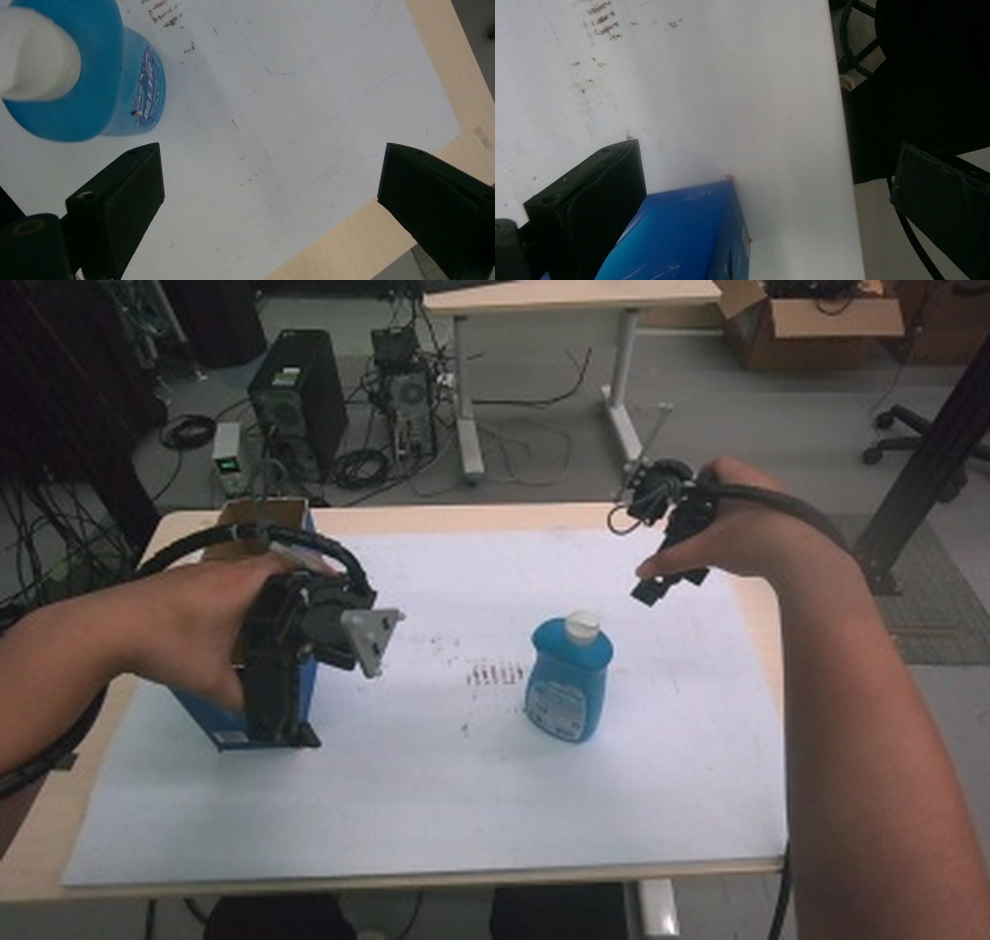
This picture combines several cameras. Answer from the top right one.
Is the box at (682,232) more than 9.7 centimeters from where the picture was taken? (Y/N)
Y.
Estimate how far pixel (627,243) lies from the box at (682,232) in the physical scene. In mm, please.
Around 53 millimeters, point to point.
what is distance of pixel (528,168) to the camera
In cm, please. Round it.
I'd say 34 centimeters.
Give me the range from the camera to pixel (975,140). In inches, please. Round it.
15 inches, roughly.
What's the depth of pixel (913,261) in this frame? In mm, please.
Looks like 1176 millimeters.
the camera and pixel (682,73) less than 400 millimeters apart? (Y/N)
Y.
